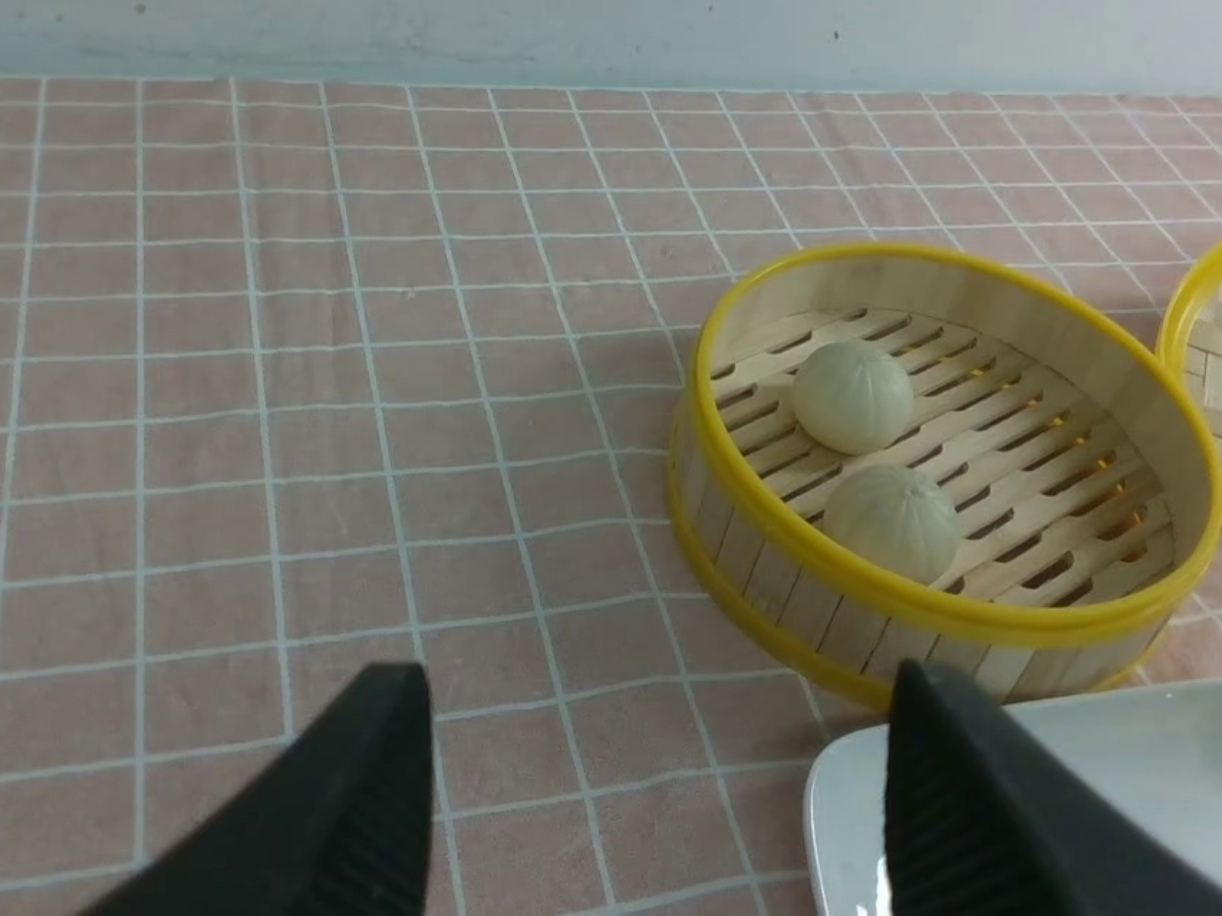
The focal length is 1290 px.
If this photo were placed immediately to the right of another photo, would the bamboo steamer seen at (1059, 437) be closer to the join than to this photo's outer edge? no
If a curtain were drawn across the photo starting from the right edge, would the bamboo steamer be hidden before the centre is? yes
